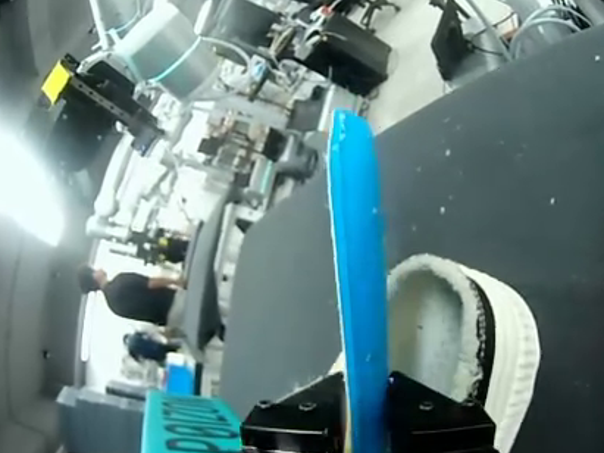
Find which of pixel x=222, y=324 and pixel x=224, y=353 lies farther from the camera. That would be pixel x=222, y=324.
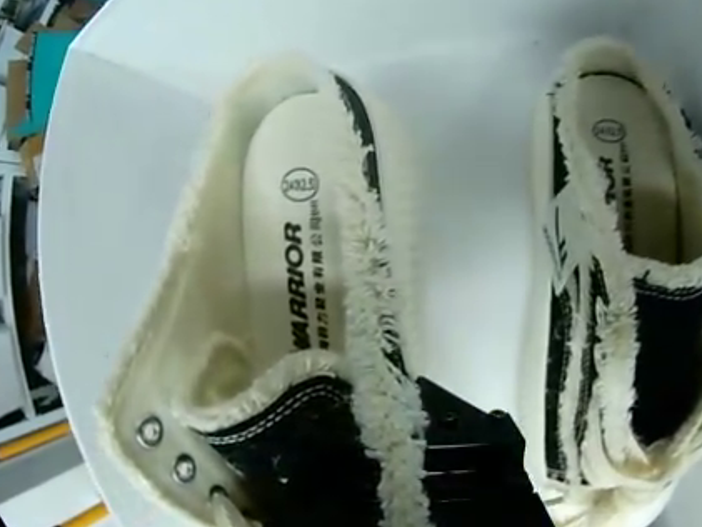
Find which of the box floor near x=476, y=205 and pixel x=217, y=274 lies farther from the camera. That would be the box floor near x=476, y=205.
